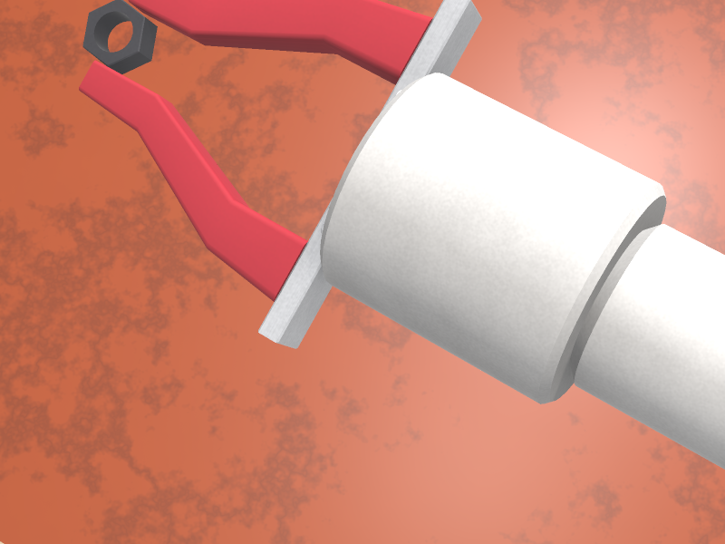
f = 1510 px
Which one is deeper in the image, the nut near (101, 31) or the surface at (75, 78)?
the surface at (75, 78)
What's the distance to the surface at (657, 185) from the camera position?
34.2 centimetres
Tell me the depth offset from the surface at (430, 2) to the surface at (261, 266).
-140.0 centimetres
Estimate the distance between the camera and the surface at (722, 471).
162.8 centimetres
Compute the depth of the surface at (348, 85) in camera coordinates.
173.9 centimetres
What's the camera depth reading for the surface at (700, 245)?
33.9 centimetres
